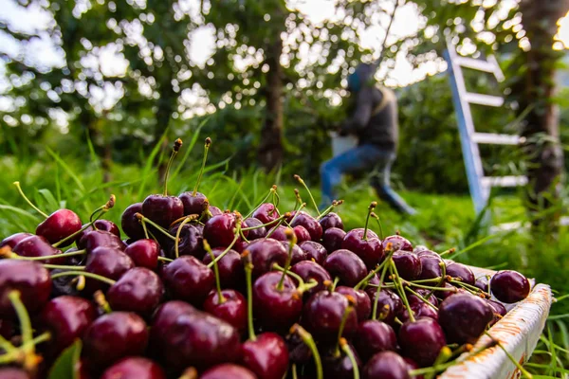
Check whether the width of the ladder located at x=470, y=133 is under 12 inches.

no

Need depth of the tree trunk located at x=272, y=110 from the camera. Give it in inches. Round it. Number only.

161

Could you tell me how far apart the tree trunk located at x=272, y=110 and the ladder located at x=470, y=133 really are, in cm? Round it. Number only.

187

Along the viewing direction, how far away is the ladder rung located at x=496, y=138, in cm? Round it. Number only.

438

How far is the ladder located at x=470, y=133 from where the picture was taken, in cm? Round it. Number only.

432

